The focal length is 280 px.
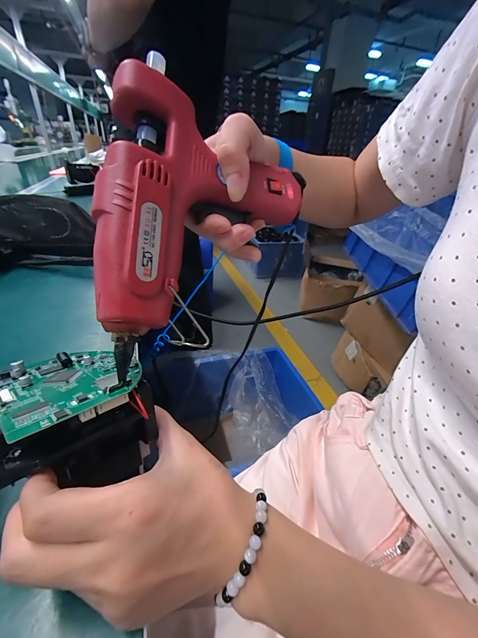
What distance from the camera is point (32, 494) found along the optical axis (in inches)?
4.62

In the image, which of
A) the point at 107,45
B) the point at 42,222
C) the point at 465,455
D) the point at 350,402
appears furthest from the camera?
the point at 107,45

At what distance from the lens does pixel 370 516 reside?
222 millimetres

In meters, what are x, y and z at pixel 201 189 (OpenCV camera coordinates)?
(-0.023, -0.079, 0.172)

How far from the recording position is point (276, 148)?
241 mm

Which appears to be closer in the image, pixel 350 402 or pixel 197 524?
pixel 197 524

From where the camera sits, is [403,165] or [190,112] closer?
[190,112]

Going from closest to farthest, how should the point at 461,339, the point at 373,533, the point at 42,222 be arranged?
the point at 461,339
the point at 373,533
the point at 42,222

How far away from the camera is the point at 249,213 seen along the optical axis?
8.20 inches

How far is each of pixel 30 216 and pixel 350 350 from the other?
1175 mm

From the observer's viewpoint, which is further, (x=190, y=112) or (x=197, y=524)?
(x=190, y=112)

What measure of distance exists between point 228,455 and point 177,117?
2.419 feet

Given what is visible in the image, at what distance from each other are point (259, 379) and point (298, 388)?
0.202 m

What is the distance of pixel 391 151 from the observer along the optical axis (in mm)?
240

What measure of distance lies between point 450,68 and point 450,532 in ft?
1.004

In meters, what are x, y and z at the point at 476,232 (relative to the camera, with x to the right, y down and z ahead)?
(0.135, -0.049, 0.159)

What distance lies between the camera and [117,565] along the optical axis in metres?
0.110

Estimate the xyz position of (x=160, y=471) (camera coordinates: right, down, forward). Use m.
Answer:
(-0.040, 0.078, 0.143)

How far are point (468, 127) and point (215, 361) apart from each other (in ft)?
2.797

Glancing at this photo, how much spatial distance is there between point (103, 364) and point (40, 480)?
0.068 metres

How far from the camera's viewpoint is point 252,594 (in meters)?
0.133

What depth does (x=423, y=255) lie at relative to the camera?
769mm

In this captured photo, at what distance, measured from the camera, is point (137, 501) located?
11.9 cm
